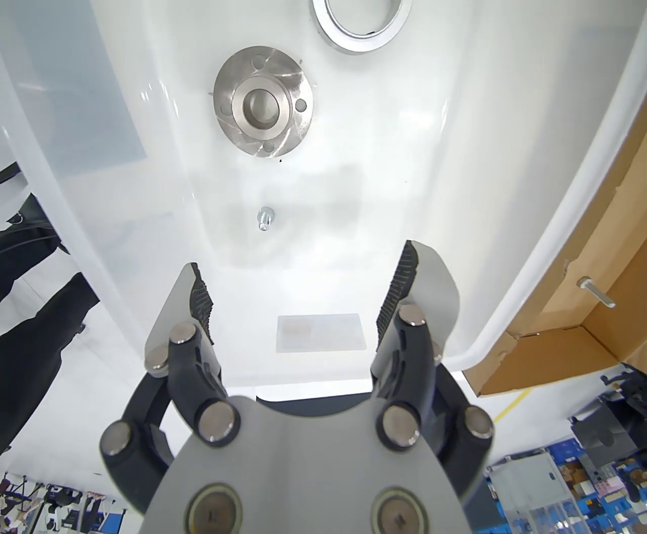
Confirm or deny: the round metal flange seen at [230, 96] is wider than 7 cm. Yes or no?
No
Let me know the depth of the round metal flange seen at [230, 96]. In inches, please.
About 5.1 in from the camera.
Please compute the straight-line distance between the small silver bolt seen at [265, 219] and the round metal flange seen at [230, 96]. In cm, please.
7.6 cm
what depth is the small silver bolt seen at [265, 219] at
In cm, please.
Its depth is about 17.4 cm.
